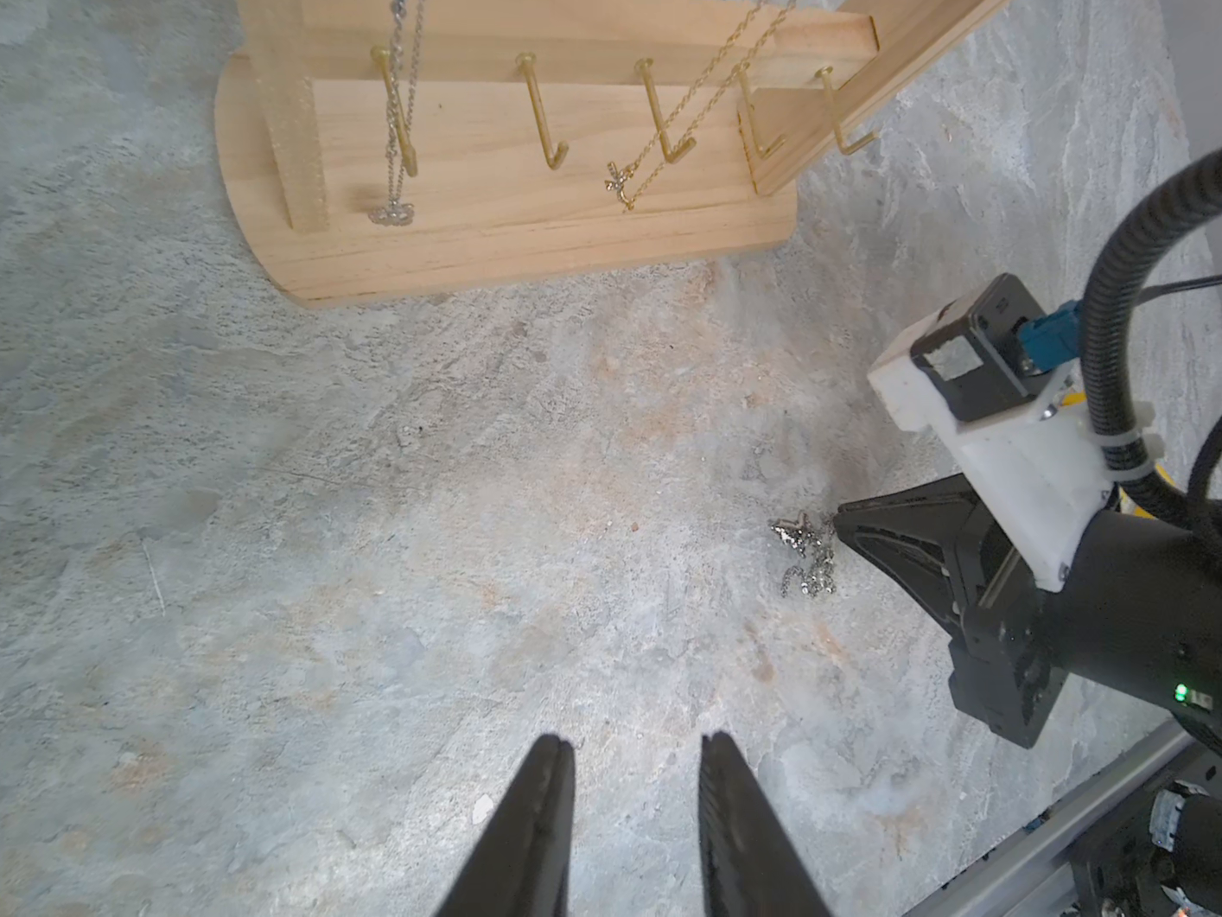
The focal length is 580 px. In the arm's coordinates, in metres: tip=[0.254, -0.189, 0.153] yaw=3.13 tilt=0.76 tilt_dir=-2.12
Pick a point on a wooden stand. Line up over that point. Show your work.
Wooden stand: pixel (508, 219)
Spot straight below the gripper: (475, 623)
Gap right in the picture ≈ 0.004 m
Gap up in the picture ≈ 0.149 m
Picture right, in the arm's axes = (cos(yaw), sin(yaw)) = (cos(3.13), sin(3.13)) = (-1.000, 0.012)
Picture up, in the arm's axes = (-sin(yaw), cos(yaw)) = (-0.012, -1.000)
Move = gap right × picture right + gap up × picture up = 0.004 × (-1.000, 0.012) + 0.149 × (-0.012, -1.000) = (-0.006, -0.149) m
Target = tip + move = (0.254, -0.189) + (-0.006, -0.149) = (0.248, -0.338) m
Length of the move = √((-0.006)² + (-0.149)²) = 0.149 m
Lined up before moving (within 0.02 m)? 0.149 ≥ 0.02, so no
